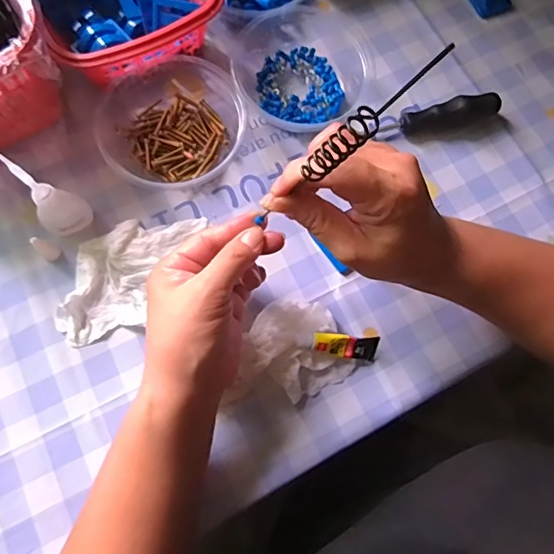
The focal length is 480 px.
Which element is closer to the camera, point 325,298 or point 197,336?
point 197,336

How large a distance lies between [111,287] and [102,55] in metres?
0.177

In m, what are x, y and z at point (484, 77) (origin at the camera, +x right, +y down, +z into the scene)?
(0.193, -0.187, 0.432)

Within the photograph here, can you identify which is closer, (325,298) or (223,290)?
(223,290)

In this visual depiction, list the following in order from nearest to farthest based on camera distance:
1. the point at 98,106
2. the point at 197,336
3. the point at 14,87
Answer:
the point at 197,336
the point at 14,87
the point at 98,106

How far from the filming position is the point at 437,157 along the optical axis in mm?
414

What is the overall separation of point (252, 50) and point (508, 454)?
37.8 centimetres

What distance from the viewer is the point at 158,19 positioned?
0.400 metres

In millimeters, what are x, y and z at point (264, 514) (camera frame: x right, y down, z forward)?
(-14, 246, 528)

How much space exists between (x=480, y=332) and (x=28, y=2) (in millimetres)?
405

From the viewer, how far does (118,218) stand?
38.7cm

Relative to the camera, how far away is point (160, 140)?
0.386 metres

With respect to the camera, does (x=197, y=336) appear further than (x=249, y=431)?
No

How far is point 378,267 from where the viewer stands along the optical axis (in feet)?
0.919

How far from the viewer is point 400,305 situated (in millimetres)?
385

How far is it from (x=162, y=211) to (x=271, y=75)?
0.156 metres

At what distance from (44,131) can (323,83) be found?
245mm

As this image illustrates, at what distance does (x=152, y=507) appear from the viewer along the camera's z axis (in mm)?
284

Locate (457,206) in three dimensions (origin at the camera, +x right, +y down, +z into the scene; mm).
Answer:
(153, -61, 406)

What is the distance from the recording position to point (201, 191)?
396mm

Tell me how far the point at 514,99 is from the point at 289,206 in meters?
0.293

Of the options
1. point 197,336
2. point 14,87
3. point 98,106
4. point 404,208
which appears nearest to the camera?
point 404,208

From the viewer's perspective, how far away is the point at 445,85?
1.409 ft
